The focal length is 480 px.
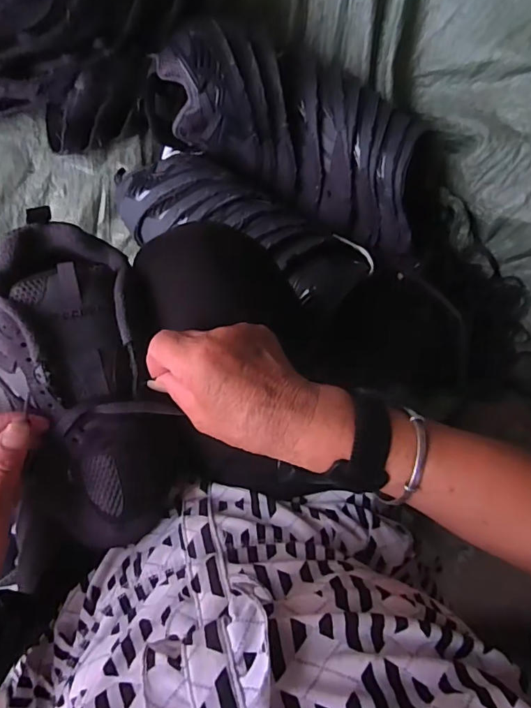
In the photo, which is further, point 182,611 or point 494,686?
point 182,611

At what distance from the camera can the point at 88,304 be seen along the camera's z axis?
0.328 meters

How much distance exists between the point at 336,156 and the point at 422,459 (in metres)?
0.498

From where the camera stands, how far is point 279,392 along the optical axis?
0.290 m

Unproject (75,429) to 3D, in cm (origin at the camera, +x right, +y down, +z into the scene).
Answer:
(-13.2, 5.3, 32.7)

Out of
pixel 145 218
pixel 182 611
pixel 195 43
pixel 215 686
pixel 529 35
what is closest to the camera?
pixel 215 686

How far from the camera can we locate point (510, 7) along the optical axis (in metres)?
0.702

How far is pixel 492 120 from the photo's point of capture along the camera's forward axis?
28.96 inches

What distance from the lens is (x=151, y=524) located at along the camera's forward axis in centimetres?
36.1

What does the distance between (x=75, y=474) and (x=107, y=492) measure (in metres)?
0.027

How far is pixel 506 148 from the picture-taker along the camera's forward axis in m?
0.723

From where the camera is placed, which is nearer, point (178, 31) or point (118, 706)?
point (118, 706)

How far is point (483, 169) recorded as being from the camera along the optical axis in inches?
29.40

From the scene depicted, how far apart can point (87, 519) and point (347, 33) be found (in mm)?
744

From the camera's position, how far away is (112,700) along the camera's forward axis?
0.218m

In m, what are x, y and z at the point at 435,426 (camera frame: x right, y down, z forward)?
(0.106, 0.045, 0.298)

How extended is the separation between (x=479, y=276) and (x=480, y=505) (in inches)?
24.06

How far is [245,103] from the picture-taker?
57.3cm

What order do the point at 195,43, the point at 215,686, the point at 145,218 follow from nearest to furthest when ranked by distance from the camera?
the point at 215,686 → the point at 195,43 → the point at 145,218

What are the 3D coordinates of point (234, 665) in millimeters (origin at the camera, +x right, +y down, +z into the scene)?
(-14, 140, 210)

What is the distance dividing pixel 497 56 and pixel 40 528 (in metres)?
0.854

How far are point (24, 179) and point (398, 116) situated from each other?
545 mm

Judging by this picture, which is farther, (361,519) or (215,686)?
(361,519)
